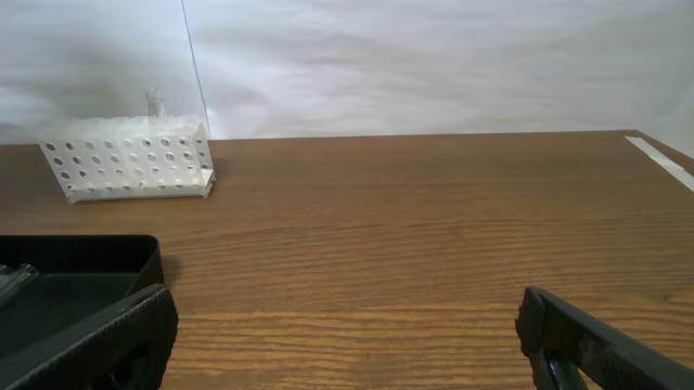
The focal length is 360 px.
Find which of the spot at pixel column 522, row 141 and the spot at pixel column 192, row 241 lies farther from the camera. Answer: the spot at pixel column 522, row 141
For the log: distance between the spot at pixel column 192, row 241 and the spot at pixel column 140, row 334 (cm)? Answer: ~33.1 cm
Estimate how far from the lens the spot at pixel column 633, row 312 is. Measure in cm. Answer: ~30.4 cm
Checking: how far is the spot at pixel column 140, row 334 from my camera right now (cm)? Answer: ~8.3 cm
